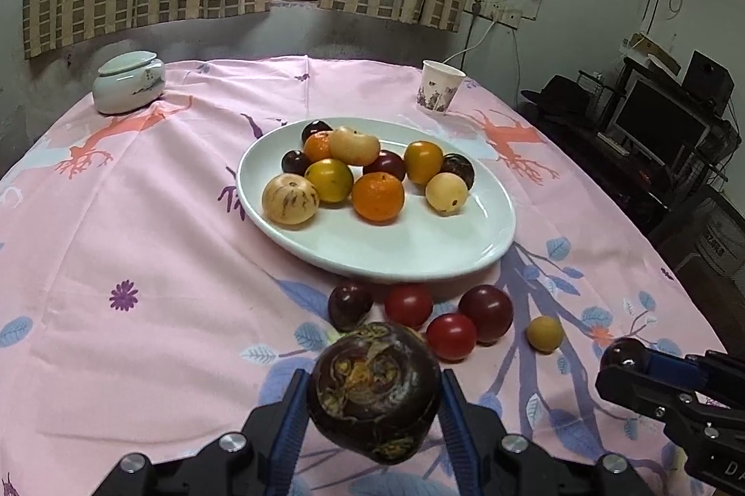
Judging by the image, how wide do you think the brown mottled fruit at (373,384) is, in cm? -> 4
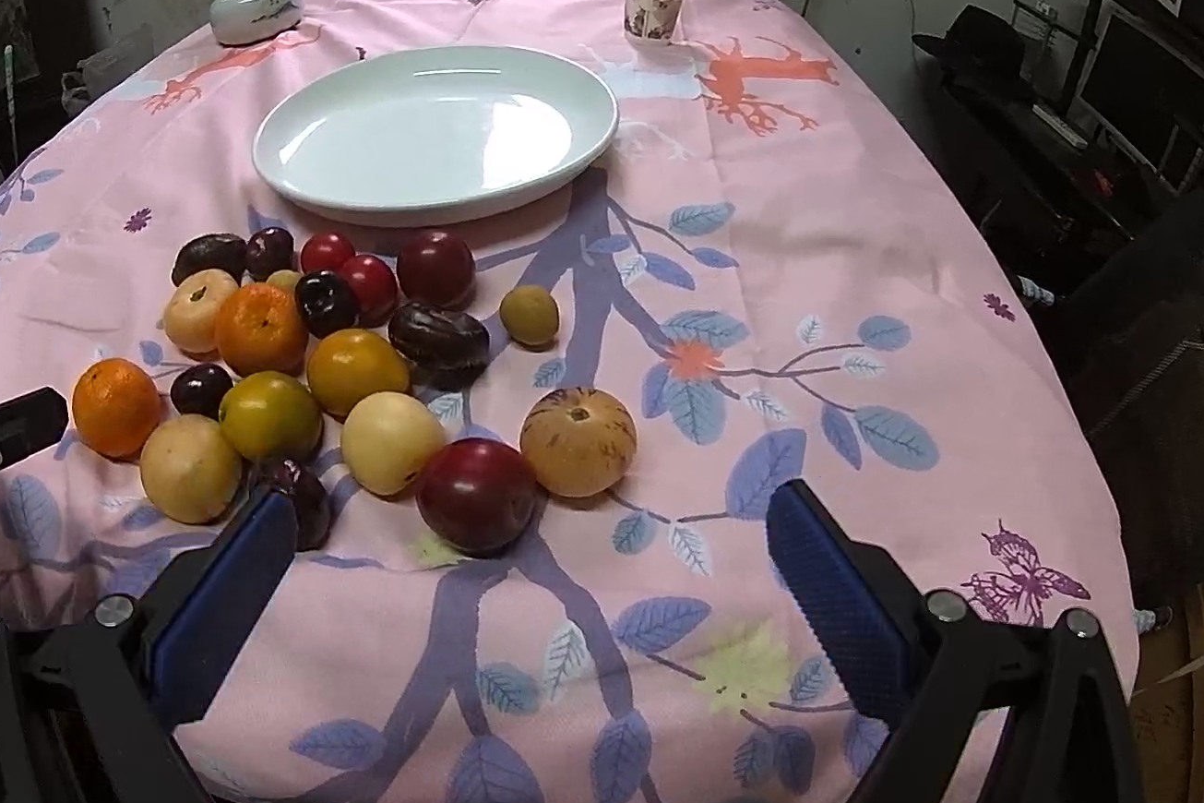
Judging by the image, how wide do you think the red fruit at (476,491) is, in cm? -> 4
